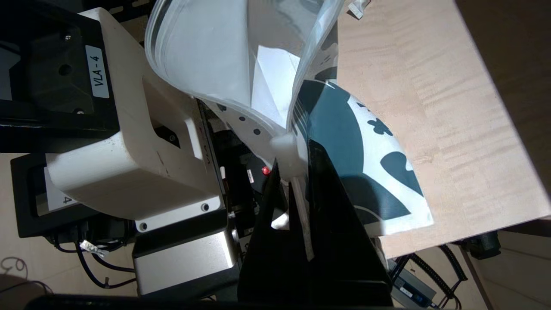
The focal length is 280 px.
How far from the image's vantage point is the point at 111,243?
41.5 centimetres

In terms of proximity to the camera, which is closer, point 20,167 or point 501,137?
point 501,137

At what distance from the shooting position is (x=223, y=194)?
0.433 meters

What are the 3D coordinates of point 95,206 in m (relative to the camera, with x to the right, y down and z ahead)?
(-0.176, 0.049, 0.264)

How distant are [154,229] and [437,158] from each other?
385 mm

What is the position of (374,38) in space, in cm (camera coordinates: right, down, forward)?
(11.2, -13.6, 31.9)

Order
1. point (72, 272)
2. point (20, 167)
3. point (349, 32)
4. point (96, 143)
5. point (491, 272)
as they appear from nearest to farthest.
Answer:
1. point (96, 143)
2. point (349, 32)
3. point (20, 167)
4. point (491, 272)
5. point (72, 272)

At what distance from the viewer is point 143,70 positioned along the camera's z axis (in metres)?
0.265

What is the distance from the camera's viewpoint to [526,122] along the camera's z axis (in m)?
0.285

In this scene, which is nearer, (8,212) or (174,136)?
(174,136)

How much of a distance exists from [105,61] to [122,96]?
26 mm

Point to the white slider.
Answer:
(284,149)

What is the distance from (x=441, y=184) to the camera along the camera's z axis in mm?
283

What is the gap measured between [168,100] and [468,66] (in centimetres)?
34.0

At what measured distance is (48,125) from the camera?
0.513 feet

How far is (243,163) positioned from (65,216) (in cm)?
53.5

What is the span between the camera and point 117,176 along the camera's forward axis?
0.665 feet

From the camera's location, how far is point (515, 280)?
0.717m
